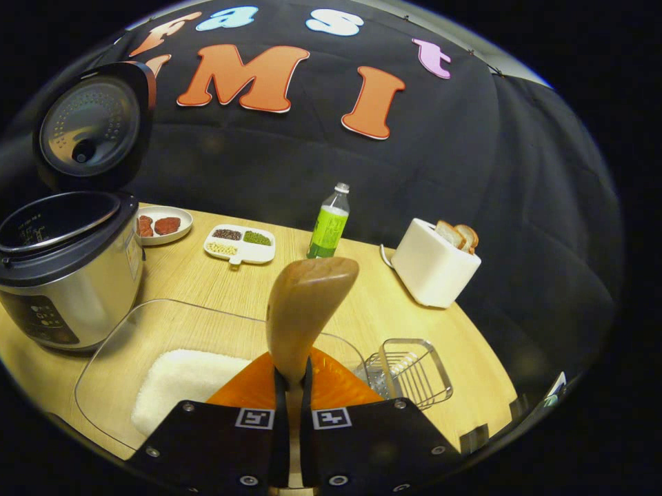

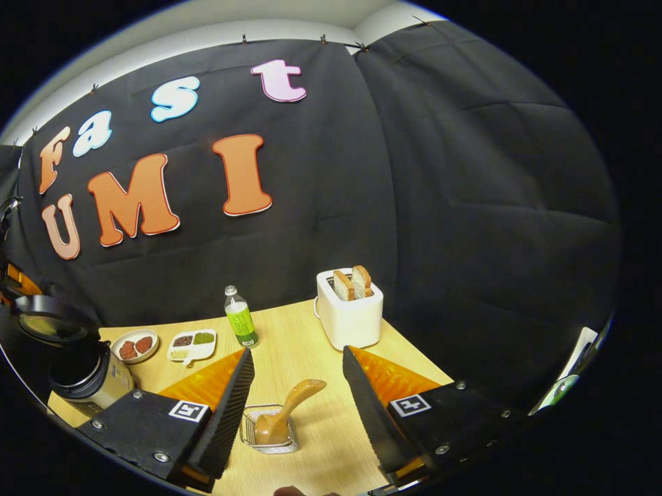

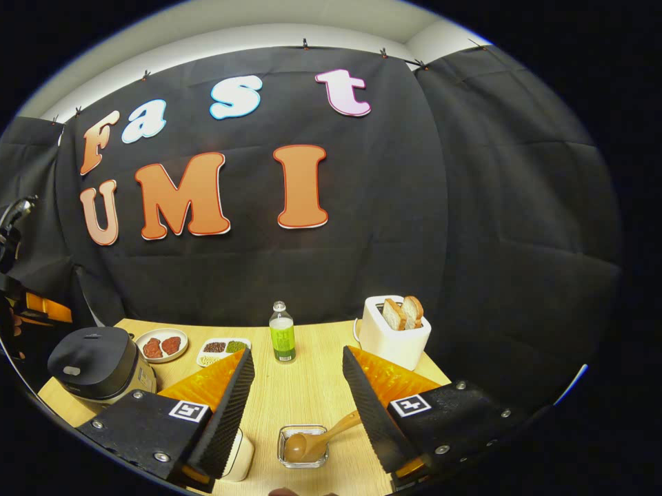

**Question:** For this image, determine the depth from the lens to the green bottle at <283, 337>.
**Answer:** 49.9 cm

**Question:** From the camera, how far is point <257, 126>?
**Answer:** 61.6 cm

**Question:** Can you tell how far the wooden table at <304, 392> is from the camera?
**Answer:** 40.9 cm

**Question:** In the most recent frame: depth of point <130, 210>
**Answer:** 57.8 cm

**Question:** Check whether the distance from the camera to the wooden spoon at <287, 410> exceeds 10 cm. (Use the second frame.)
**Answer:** Yes

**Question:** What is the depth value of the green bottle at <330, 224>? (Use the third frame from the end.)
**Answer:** 45.7 cm

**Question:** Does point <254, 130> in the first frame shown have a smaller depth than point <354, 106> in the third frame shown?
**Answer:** Yes

